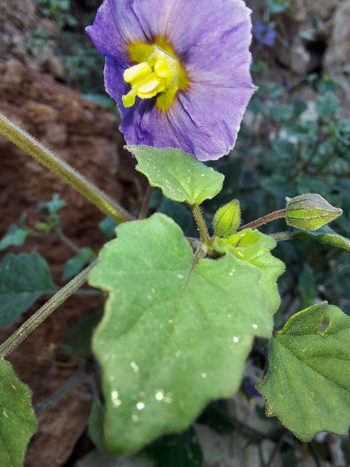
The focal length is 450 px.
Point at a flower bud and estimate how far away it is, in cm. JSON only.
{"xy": [310, 212], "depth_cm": 9.9}
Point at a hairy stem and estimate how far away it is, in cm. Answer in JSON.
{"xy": [264, 220], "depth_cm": 10.1}
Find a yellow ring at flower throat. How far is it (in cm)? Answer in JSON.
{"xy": [154, 73], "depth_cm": 10.5}
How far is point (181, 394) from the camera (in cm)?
6.4
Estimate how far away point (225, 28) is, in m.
0.087
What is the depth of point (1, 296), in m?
0.143
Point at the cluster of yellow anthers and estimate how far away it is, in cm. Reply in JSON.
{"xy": [146, 80], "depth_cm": 10.3}
